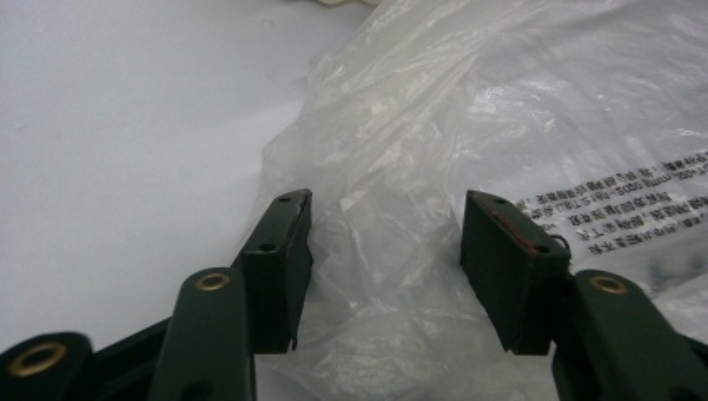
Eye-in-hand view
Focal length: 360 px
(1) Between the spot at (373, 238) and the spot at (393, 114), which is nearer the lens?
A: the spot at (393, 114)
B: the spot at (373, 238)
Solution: B
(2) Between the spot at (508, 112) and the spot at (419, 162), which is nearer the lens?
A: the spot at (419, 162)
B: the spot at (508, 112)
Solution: A
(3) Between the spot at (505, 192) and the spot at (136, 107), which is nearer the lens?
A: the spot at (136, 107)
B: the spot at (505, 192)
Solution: B
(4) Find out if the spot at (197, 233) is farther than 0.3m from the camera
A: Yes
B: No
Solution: B
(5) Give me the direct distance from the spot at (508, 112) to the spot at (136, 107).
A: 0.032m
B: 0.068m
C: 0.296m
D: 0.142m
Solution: D
